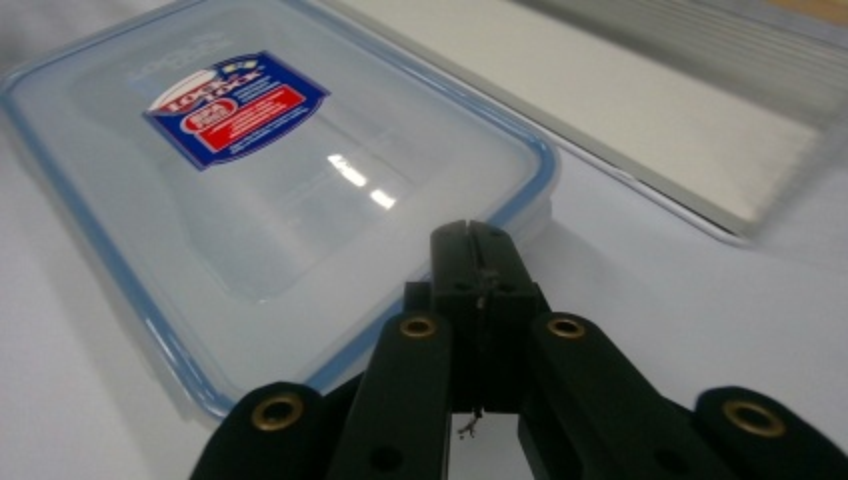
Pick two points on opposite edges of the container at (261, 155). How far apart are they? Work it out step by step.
True size ≈ 17.4 cm
Opposite edges: (110, 271), (419, 64)
Apparent size = √((419 - 110)² + (271 - 64)²) = 372 px
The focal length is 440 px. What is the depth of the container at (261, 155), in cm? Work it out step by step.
Distance from the camera = focal length · true size / apparent size = 440 · 17.4 / 372 = 20.6 cm
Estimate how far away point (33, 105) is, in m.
0.228
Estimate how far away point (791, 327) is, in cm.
16.7
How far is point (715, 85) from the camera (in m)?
0.235
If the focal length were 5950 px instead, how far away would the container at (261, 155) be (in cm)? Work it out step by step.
Distance from the camera = focal length · true size / apparent size = 5950 · 17.4 / 372 = 278.3 cm
